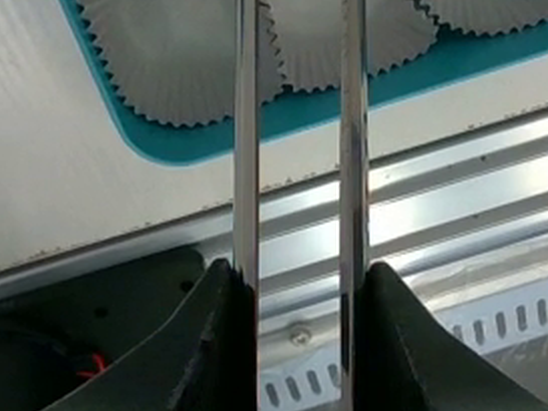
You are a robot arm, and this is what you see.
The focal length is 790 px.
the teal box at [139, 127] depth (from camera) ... 27.6 centimetres
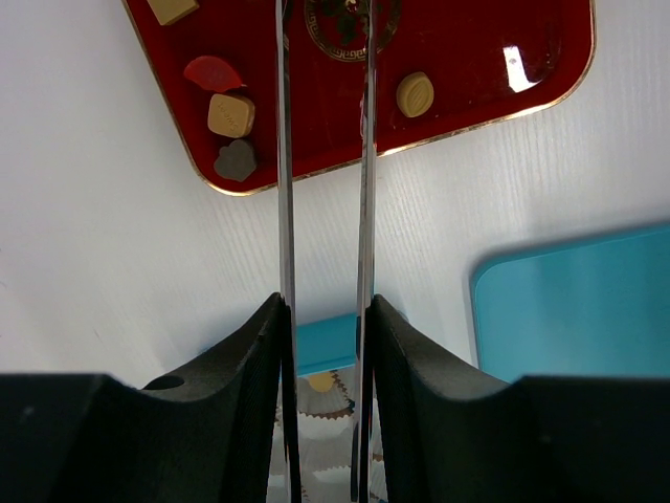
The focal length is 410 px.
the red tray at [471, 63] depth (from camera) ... 24.1 centimetres
